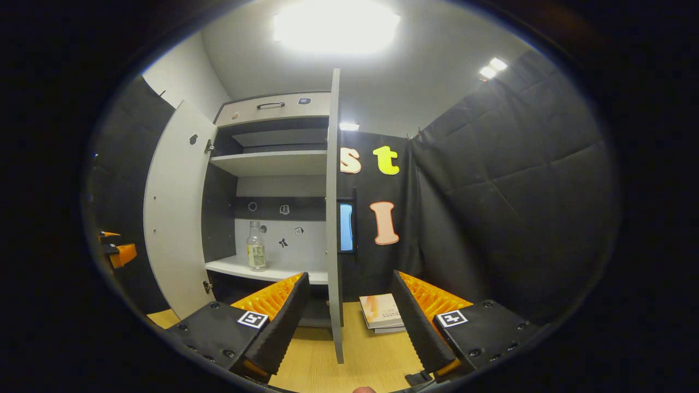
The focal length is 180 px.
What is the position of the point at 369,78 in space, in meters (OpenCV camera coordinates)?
(0.204, -1.486, 1.427)

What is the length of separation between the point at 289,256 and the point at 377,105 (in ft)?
6.562

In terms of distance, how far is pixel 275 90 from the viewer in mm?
1756

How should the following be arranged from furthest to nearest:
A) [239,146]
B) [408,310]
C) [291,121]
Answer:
[239,146] → [291,121] → [408,310]

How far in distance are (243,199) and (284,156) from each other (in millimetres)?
405

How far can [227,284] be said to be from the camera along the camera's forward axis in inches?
20.85

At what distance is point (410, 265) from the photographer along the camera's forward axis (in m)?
1.119

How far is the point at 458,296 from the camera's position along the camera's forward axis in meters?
0.728

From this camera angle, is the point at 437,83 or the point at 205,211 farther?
the point at 437,83

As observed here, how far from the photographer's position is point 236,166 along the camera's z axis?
615mm

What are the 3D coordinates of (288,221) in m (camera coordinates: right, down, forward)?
(-0.286, 0.110, 0.764)

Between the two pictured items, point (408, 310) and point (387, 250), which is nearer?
point (408, 310)

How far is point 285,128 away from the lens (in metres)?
0.661

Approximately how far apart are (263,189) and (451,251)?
1.100 meters

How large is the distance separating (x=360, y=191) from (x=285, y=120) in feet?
2.379

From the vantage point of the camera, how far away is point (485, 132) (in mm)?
638

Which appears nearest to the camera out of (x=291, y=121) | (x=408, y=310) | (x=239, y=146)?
(x=408, y=310)

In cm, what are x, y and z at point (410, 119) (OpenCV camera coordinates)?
(76.2, -116.5, 190.9)

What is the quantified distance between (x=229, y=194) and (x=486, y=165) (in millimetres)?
1289

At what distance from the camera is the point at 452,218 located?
90.9 centimetres

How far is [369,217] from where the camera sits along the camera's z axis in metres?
1.138

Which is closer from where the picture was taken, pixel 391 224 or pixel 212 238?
pixel 212 238

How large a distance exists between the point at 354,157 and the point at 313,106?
663mm
